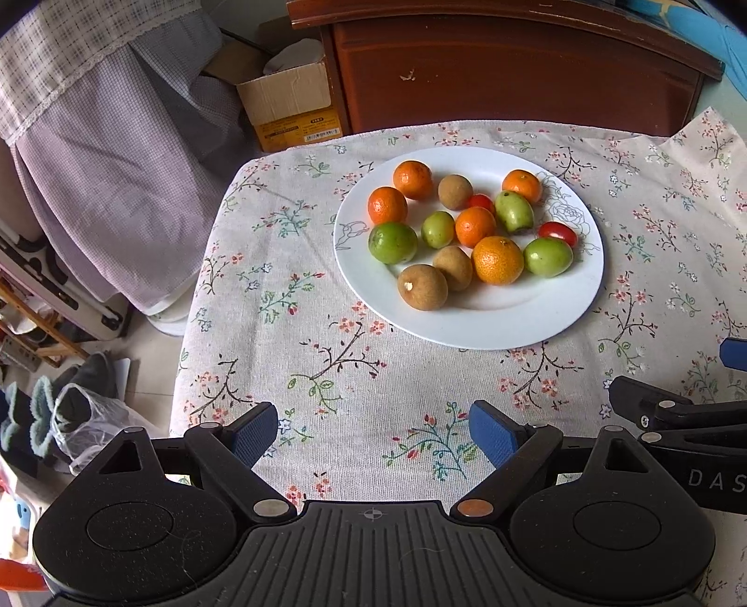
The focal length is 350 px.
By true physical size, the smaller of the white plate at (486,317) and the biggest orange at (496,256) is the biggest orange.
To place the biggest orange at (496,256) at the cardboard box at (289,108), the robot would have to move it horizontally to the left in the image.
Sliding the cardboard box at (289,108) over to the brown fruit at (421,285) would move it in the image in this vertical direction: down.
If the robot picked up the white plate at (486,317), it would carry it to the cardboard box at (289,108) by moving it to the left in the frame.
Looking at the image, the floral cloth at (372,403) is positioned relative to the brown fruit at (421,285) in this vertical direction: down.
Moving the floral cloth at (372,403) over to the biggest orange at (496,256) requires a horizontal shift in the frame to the right.
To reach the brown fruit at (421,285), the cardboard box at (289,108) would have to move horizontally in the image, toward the right.
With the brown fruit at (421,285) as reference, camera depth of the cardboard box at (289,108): farther.
